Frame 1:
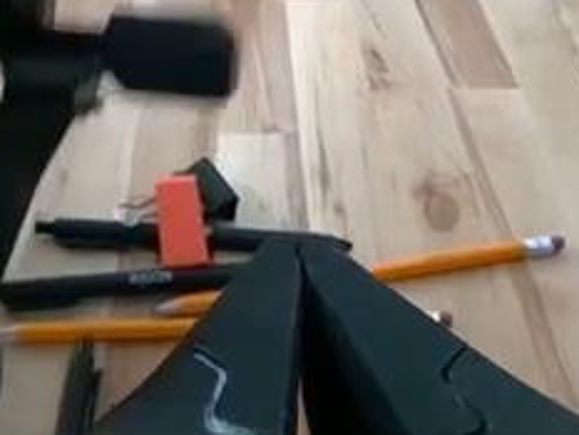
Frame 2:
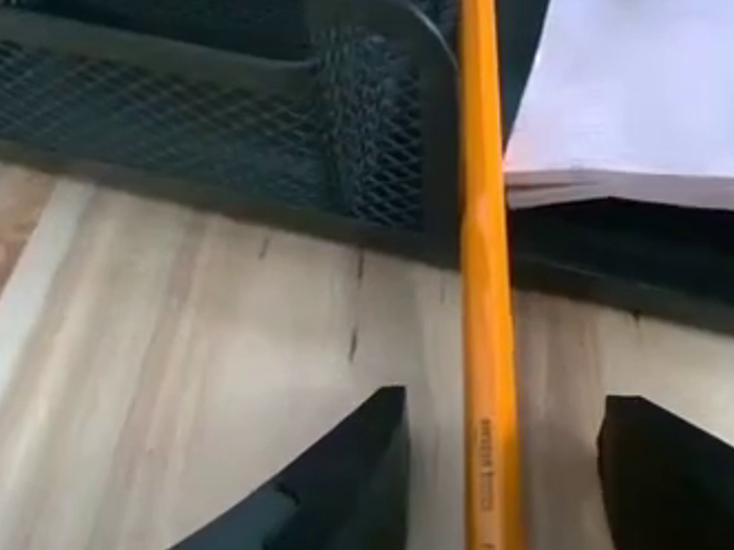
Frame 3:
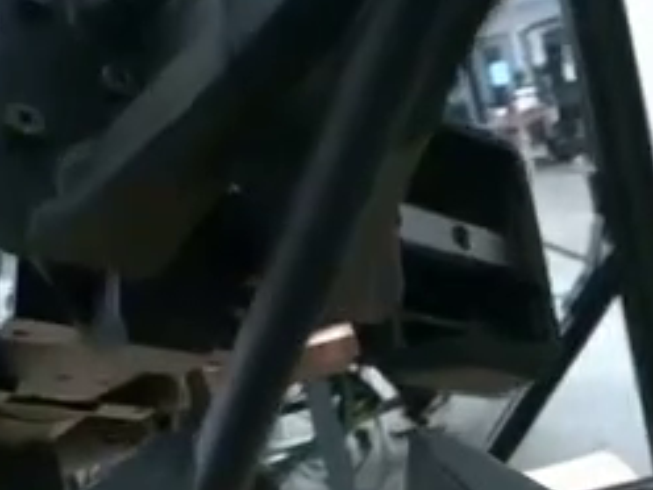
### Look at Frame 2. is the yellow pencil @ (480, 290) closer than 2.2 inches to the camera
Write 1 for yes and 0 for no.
0

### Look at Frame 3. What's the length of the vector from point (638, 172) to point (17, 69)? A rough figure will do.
23 inches

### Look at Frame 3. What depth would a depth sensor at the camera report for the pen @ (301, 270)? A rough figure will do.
5 inches

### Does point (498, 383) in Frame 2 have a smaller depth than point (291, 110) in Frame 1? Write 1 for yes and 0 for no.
1

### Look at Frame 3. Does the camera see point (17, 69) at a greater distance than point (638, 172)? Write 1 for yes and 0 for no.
0

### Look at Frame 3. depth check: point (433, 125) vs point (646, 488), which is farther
point (646, 488)

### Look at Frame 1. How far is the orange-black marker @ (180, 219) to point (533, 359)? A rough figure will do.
6 inches

